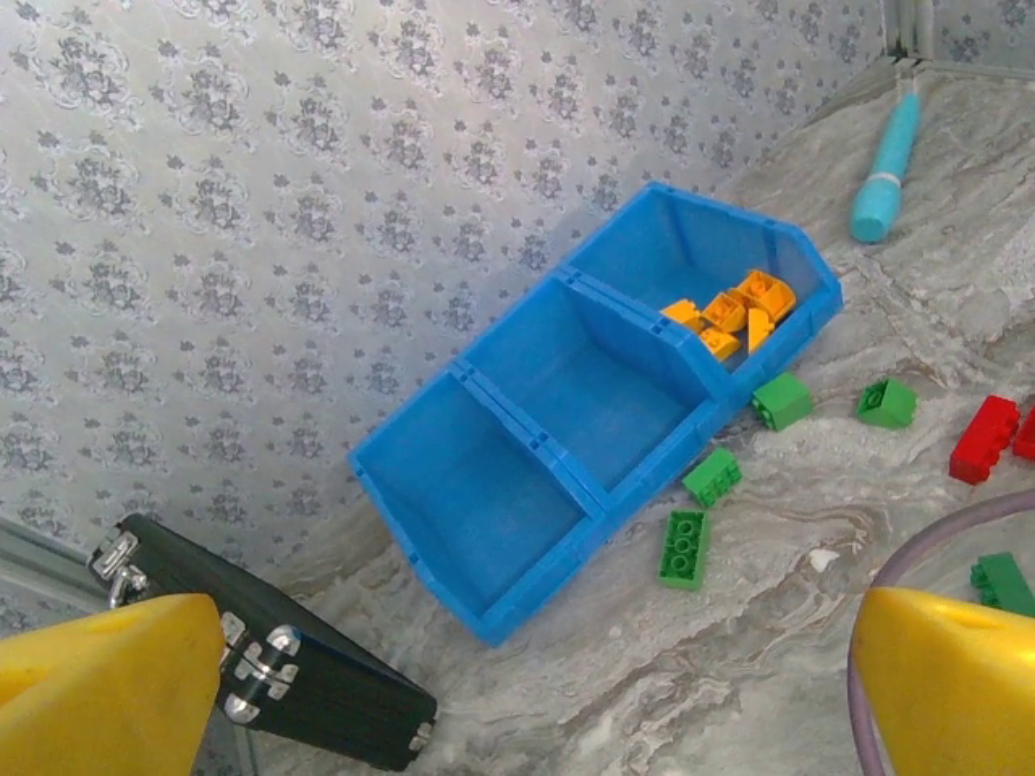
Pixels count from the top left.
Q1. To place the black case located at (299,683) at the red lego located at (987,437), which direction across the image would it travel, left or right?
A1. right

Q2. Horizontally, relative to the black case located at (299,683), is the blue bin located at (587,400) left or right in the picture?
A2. right

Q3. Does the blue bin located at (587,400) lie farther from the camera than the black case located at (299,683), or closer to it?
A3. farther

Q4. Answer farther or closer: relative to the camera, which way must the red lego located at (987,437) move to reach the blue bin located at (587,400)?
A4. farther

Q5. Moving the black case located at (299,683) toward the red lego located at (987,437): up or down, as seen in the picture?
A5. up

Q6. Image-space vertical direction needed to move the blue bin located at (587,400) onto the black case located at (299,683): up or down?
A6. down

